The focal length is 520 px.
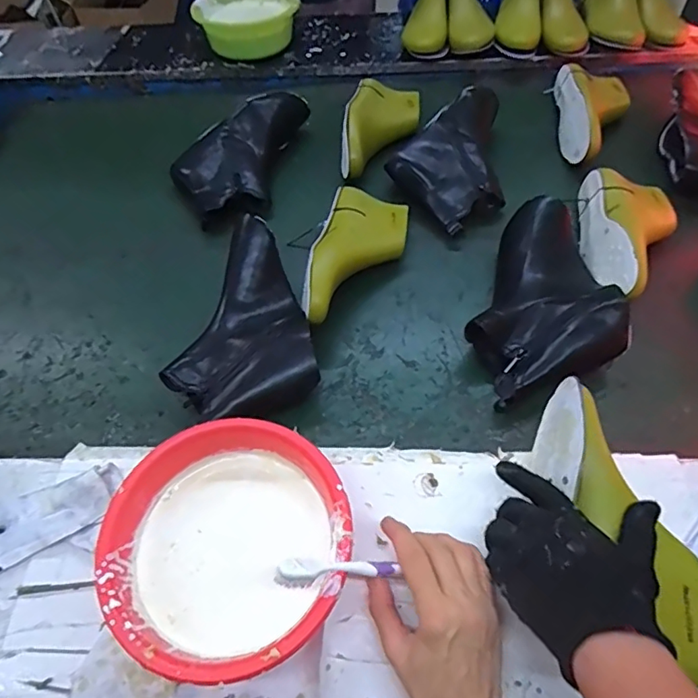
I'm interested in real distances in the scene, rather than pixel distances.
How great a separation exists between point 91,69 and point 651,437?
1119mm

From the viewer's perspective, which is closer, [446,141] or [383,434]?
[383,434]

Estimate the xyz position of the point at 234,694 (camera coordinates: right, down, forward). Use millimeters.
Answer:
(-89, 267, 405)

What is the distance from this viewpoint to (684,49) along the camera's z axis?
0.926m

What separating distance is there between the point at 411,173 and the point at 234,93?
1.472 feet

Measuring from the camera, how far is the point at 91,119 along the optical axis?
98.4 cm

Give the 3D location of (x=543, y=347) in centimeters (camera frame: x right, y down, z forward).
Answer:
(20.9, -0.1, 56.5)

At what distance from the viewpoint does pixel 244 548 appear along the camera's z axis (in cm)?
44.2

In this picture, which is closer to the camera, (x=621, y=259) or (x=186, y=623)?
(x=186, y=623)

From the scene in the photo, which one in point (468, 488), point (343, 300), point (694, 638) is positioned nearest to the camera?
point (694, 638)

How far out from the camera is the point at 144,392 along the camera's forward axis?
61.3 centimetres

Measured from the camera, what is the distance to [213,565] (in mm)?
434

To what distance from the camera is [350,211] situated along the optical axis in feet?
2.246

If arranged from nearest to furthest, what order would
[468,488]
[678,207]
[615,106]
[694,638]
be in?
[694,638], [468,488], [678,207], [615,106]

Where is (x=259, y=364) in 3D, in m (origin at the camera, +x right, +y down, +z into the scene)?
(-0.097, 0.017, 0.569)

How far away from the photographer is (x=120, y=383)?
62.6 centimetres

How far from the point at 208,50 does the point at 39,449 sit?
807 mm

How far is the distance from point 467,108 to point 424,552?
63.1 cm

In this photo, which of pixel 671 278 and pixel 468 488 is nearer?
pixel 468 488

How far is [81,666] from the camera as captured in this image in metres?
0.422

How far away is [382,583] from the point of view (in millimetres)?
426

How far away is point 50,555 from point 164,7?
236.9 cm

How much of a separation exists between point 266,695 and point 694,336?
23.51 inches
